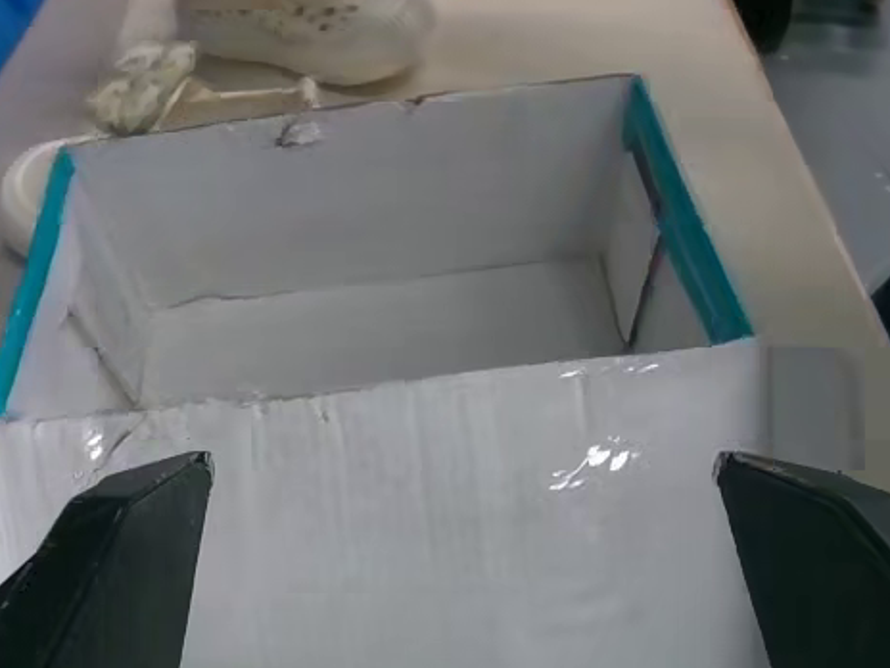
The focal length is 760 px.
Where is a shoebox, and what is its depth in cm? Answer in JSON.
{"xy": [509, 227], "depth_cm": 32.2}
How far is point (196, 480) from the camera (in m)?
0.095
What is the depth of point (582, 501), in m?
0.207
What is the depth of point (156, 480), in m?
0.083
